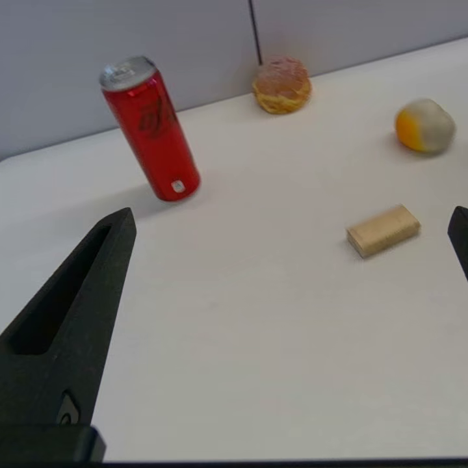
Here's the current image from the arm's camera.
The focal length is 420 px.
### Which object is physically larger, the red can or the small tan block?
the red can

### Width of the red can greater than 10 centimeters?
no

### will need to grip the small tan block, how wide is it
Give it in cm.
3.1 centimeters

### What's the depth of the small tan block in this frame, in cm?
38.7 centimeters

